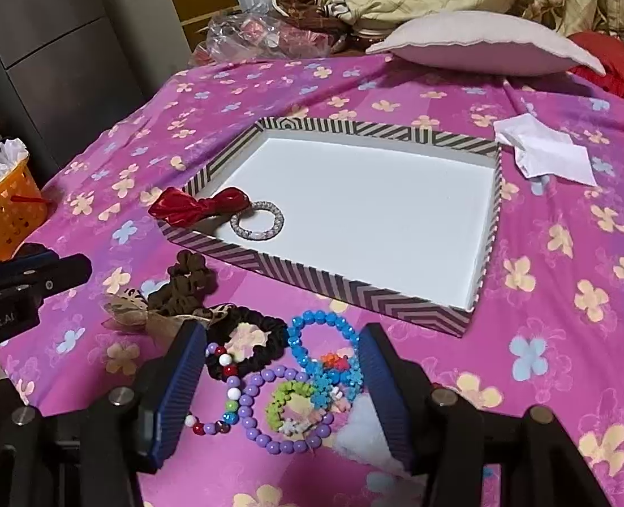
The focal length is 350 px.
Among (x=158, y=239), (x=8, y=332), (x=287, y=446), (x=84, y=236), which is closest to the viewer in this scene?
(x=8, y=332)

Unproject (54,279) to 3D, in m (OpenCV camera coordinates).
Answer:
(-0.140, 0.016, 0.151)

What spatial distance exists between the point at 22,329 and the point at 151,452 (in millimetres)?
98

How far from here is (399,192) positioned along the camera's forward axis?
0.356 m

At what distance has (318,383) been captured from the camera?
217 millimetres

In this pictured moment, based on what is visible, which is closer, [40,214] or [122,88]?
[40,214]

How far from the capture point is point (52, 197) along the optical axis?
550 mm

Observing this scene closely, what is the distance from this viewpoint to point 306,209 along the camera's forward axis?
0.365m

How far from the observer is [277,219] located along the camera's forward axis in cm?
35.5

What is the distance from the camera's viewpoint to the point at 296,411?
0.225 m

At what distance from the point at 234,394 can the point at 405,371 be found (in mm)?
173

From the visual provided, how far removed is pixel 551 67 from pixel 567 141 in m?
0.181

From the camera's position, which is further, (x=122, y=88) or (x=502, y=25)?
(x=122, y=88)

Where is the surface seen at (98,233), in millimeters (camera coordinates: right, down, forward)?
(-298, -25, 418)

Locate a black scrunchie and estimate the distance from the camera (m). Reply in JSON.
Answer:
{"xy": [246, 342], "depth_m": 0.271}

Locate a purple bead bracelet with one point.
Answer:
(247, 399)

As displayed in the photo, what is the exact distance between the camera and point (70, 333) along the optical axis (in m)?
0.304

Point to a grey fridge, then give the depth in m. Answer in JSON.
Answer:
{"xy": [34, 22], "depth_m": 0.740}

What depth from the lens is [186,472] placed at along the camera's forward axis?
0.200m

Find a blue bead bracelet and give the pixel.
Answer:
(323, 338)

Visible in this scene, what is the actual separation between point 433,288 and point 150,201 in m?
0.385
